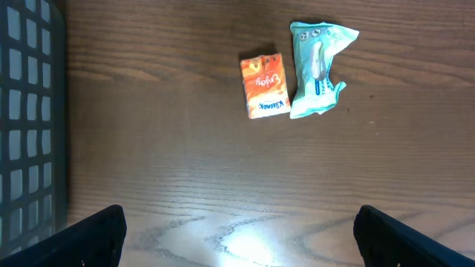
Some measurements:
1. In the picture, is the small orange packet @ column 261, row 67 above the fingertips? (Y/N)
Y.
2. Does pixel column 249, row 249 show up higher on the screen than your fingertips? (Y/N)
N.
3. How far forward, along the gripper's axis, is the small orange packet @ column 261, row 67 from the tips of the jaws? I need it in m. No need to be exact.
Something like 0.23 m.
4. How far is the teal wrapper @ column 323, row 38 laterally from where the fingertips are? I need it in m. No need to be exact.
Looks like 0.10 m right.
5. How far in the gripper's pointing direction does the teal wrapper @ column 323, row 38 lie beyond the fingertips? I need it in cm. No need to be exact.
Something like 23 cm.
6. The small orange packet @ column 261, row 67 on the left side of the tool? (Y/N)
N
